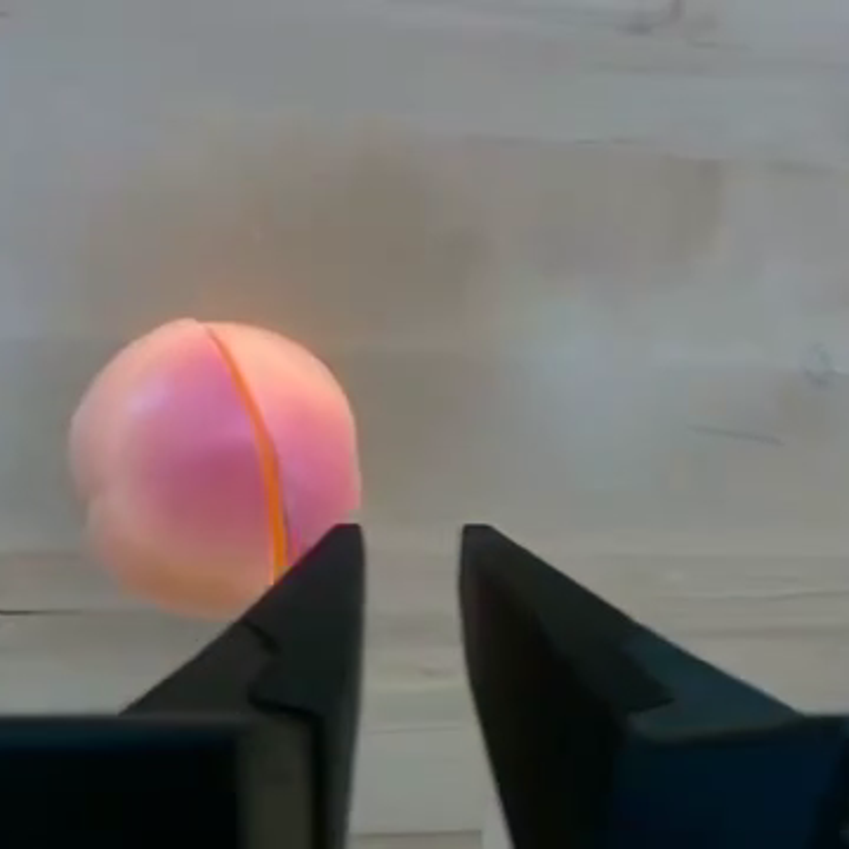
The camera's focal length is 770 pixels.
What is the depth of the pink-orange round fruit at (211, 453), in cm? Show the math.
Physical size ≈ 5.0 cm
Edges: (98, 558), (315, 359)
Size in pixels = √((315 - 98)² + (558 - 359)²) = 294 px
Depth = focal length × physical size / size in pixels = 770 × 5.0 / 294 = 13.1 cm
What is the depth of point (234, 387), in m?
0.121
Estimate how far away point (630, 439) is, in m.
0.184
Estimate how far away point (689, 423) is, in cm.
18.5
